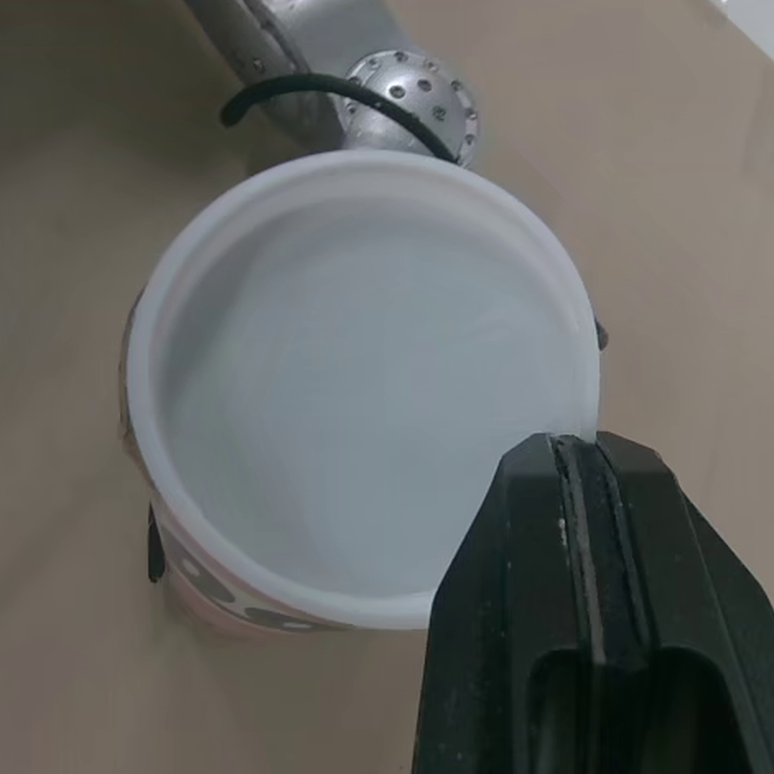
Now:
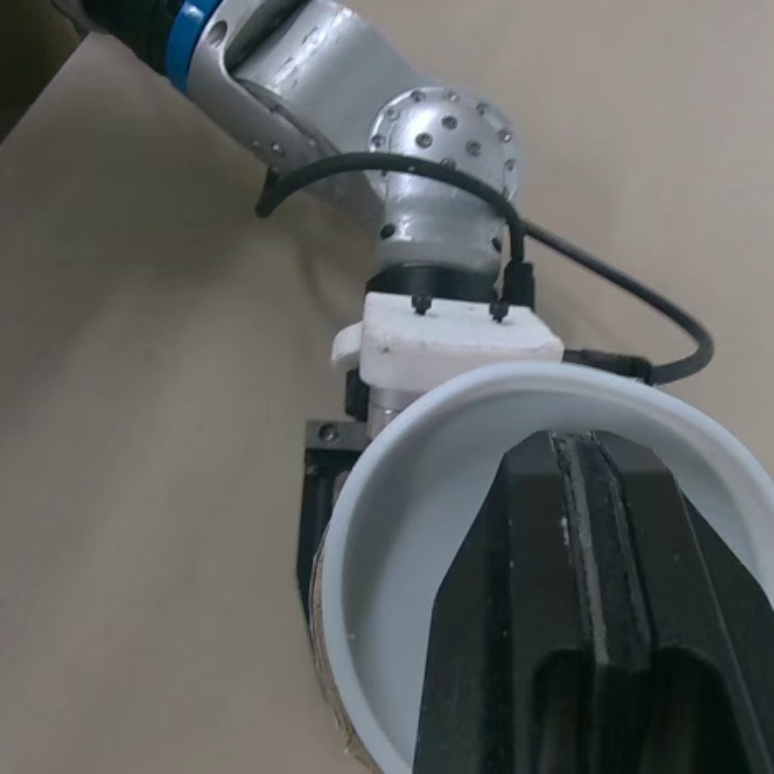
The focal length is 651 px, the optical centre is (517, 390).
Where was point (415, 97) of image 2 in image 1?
[398, 57]
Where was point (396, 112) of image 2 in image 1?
[377, 63]
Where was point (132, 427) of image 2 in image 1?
[24, 282]
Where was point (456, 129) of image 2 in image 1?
[429, 92]
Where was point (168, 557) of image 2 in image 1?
[26, 416]
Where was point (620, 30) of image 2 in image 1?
[591, 80]
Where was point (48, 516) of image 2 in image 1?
out of view
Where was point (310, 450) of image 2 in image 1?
moved
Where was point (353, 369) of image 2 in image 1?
moved
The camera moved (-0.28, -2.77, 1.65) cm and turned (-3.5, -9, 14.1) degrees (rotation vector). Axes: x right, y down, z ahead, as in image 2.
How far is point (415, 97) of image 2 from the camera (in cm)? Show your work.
Same point in image 1: (398, 57)
Lens distortion: small
Corrected for the turn = (398, 57) rotated by (3.5, 9, -14.1) degrees = (416, 42)
Parallax in y = 42 - 97 = -55 px
Pixels from centre = 42 - 390 = -348 px
Depth = (focal length * move down - pixels from centre * move ahead) / parallax = (651 * (-2.77) - (-348) * 1.65) / (-55) = (-1803.27 - (-574.2)) / (-55) = -1229.07 / (-55) = 22.3 cm
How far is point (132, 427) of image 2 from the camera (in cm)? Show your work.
Same point in image 1: (24, 282)
Lens distortion: small
Corrected for the turn = (24, 282) rotated by (3.5, 9, -14.1) degrees = (151, 355)
Parallax in y = 355 - 427 = -72 px
Pixels from centre = 355 - 390 = -35 px
Depth = (focal length * move down - pixels from centre * move ahead) / parallax = (651 * (-2.77) - (-35) * 1.65) / (-72) = (-1803.27 - (-57.75)) / (-72) = -1745.52 / (-72) = 24.2 cm
